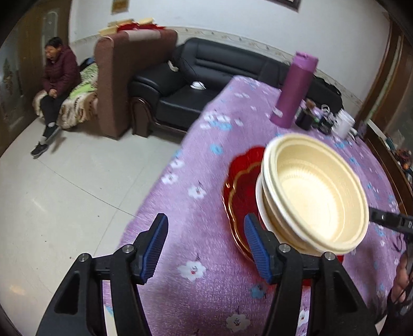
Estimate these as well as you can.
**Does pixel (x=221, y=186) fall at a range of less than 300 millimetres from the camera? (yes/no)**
yes

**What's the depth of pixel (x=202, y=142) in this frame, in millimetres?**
274 millimetres or so.

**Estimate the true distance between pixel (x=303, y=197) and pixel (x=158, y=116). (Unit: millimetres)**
My estimate is 1214 millimetres.

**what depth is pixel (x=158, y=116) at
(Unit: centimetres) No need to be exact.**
Roughly 119 centimetres from the viewpoint.

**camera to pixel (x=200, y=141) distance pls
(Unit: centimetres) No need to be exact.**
I'd say 27 centimetres.

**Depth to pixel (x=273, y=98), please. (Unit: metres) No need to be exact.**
The camera is 0.56 metres from pixel (x=273, y=98).

